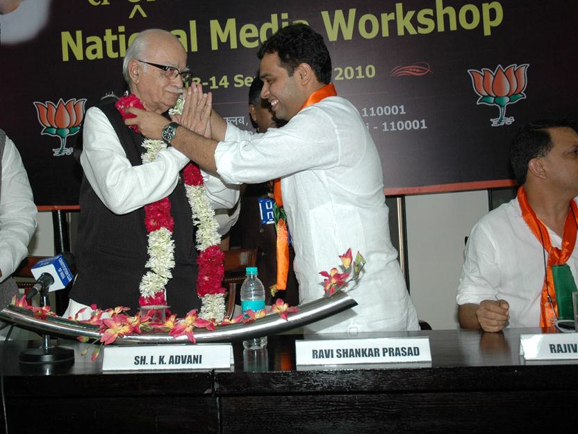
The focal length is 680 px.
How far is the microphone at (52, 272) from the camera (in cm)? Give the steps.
Edge pixels: (31, 273), (73, 273)
Physical size across the view ≈ 12.4 cm
Size in pixels = 73 − 31 = 42 px
Distance from the camera = focal length × physical size ÷ size in pixels = 680 × 12.4 ÷ 42 = 200.8 cm
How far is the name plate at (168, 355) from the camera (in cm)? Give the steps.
Edge pixels: (102, 359), (233, 356)
Physical size across the view ≈ 33.6 cm
Size in pixels = √((233 − 102)² + (359 − 356)²) = 131 px
Distance from the camera = focal length × physical size ÷ size in pixels = 680 × 33.6 ÷ 131 = 174.4 cm
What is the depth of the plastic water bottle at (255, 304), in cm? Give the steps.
Edge pixels: (252, 266), (254, 350)
Physical size across the view ≈ 26.9 cm
Size in pixels = √((254 − 252)² + (350 − 266)²) = 84 px
Distance from the camera = focal length × physical size ÷ size in pixels = 680 × 26.9 ÷ 84 = 217.8 cm
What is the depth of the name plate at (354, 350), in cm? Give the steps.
Edge pixels: (295, 353), (430, 349)
Physical size across the view ≈ 34.0 cm
Size in pixels = √((430 − 295)² + (353 − 349)²) = 135 px
Distance from the camera = focal length × physical size ÷ size in pixels = 680 × 34.0 ÷ 135 = 171.3 cm
